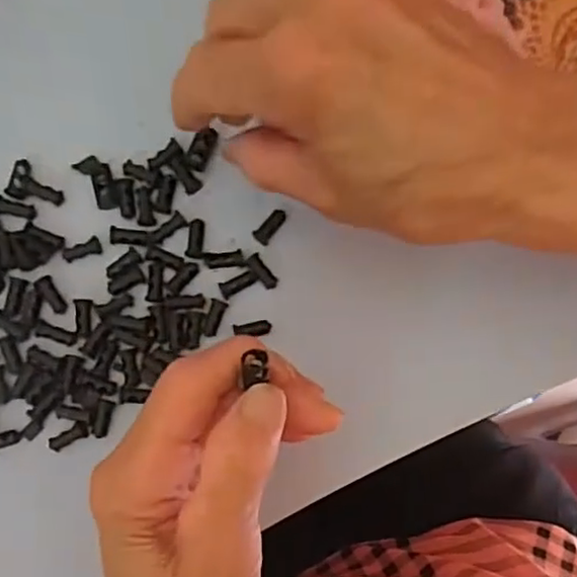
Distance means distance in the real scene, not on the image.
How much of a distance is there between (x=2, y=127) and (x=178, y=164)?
76mm

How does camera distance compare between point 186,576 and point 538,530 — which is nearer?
point 186,576

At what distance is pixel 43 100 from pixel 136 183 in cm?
5.3

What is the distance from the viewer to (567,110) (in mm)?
192

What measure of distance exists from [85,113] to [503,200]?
0.641 ft

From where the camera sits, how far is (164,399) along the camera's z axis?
0.21 m

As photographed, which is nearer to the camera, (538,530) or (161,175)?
(161,175)

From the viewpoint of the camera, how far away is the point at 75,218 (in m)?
0.30

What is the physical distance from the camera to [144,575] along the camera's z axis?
0.653 ft

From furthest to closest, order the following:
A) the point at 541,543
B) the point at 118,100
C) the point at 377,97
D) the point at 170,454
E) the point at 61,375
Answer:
the point at 541,543 → the point at 118,100 → the point at 61,375 → the point at 170,454 → the point at 377,97

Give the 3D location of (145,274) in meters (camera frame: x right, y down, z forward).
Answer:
(-0.062, -0.004, 0.292)

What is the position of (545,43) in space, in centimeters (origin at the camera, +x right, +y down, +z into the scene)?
(11.4, -10.6, 30.8)

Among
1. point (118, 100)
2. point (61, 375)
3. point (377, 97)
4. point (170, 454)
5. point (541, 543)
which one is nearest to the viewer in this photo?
point (377, 97)

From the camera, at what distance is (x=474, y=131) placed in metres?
0.19

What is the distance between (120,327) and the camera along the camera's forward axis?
0.29 metres

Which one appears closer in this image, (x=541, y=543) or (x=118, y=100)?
(x=118, y=100)

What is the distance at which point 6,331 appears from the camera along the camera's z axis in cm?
28.5

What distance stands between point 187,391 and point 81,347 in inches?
3.70

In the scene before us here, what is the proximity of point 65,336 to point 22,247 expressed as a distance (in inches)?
1.61

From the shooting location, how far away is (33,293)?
0.948ft

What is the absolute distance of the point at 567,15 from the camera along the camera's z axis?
0.31m

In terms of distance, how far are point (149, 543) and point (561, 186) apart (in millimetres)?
163

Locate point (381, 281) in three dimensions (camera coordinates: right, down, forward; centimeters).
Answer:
(4.3, -0.1, 30.8)
